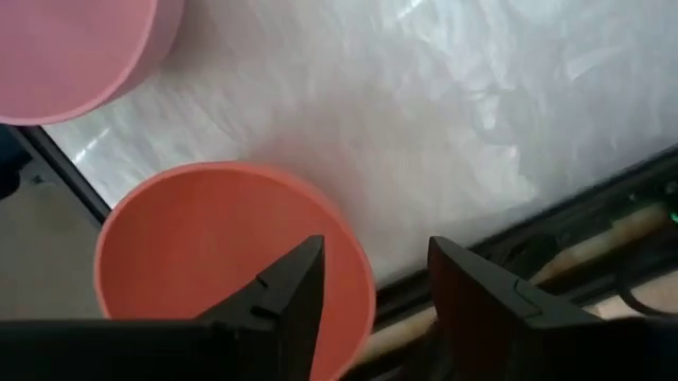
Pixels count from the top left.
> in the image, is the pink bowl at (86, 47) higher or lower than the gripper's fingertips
higher
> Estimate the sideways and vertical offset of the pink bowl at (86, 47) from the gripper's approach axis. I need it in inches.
left: 6.2 inches; up: 2.6 inches
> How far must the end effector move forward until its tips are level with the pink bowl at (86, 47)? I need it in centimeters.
11.5 centimeters
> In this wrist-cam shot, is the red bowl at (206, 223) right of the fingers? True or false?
false
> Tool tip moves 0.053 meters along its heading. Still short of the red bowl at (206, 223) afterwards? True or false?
true
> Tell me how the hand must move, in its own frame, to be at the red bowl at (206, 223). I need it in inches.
left: 3.8 inches; down: 1.5 inches; forward: 3.8 inches
